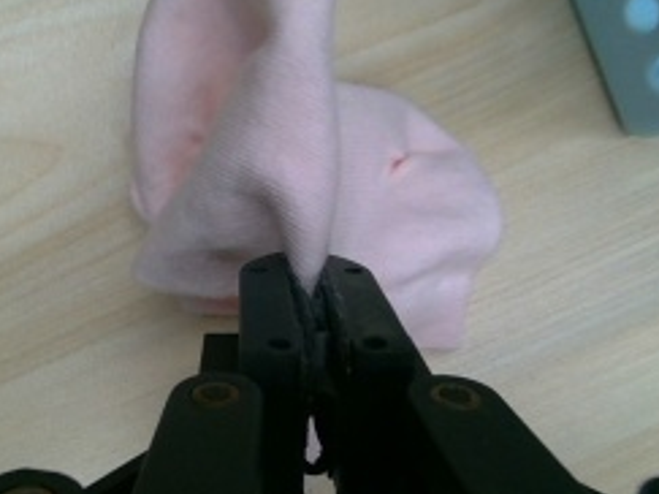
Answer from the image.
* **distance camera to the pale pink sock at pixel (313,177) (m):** 0.098
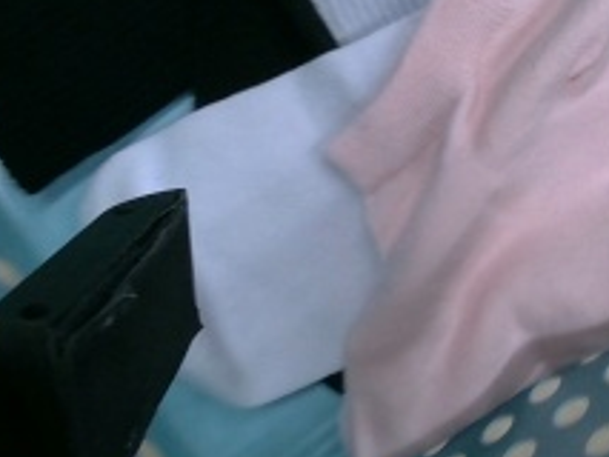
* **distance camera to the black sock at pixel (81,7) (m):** 0.183
